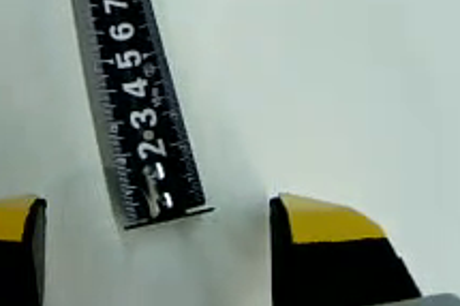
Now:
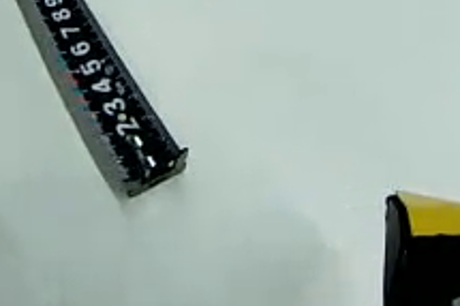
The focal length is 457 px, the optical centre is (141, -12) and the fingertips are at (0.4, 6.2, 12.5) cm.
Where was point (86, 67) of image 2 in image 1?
[123, 58]
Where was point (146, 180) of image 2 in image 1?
[154, 219]
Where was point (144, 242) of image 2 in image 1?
[136, 278]
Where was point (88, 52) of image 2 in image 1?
[130, 38]
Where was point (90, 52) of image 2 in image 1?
[133, 39]
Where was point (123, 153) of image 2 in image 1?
[136, 183]
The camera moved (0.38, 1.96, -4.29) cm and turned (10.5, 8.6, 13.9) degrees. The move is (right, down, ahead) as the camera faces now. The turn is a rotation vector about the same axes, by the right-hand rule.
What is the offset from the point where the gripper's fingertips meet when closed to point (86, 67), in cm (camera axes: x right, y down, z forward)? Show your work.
In image 1: (123, 58)
Lens distortion: small
Corrected for the turn = (123, 58) rotated by (-10.5, -8.6, -13.9) degrees = (81, 159)
Shift in y = 159 − 67 = 92 px
Pixels from centre = 159 − (-12) = 171 px
Depth = (focal length × move down − pixels from centre × move ahead) / shift = (457 × 1.96 − 171 × (-4.29)) / 92 = (895.72 − (-733.59)) / 92 = 1629.31 / 92 = 17.7 cm
Right of the camera = (x − centre x) × depth / focal length = (86 − 141) × 17.7 / 457 = -2.1 cm
Down from the camera = (y − centre y) × depth / focal length = (67 − (-12)) × 17.7 / 457 = 3.1 cm
Offset = (right, down, depth) − fingertips = (-2.1, 3.1, 17.7) − (0.4, 6.2, 12.5) = (-2.5, -3.1, 5.2) cm
Would the fingertips close on that exact spot? no
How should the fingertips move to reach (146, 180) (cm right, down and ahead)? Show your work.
In image 1: (154, 219)
Lens distortion: large, but it mostly cancels out here
Corrected for the turn = (154, 219) rotated by (-10.5, -8.6, -13.9) degrees = (156, 332)
Shift in y = 332 − 180 = 152 px
Pixels from centre = 332 − (-12) = 344 px
Depth = (focal length × move down − pixels from centre × move ahead) / shift = (457 × 1.96 − 344 × (-4.29)) / 152 = (895.72 − (-1475.76)) / 152 = 2371.48 / 152 = 15.6 cm
Right of the camera ≈ 0.2 cm
Down from the camera ≈ 7.0 cm
Offset = (right, down, depth) − fingertips = (0.2, 7.0, 15.6) − (0.4, 6.2, 12.5) = (-0.2, 0.8, 3.1) cm
Would the fingertips close on that exact spot? no
